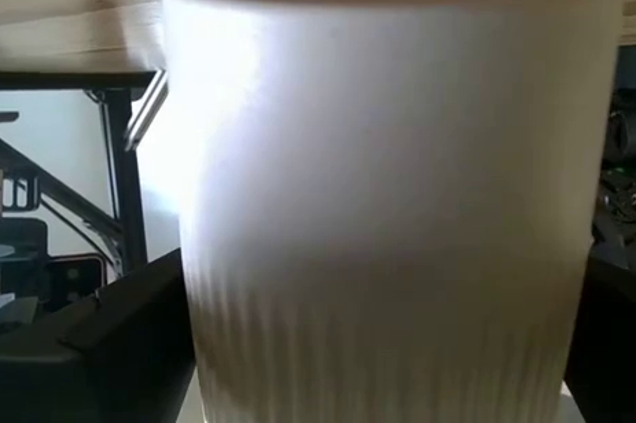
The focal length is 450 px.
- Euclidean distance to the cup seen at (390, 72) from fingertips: 6.5 centimeters
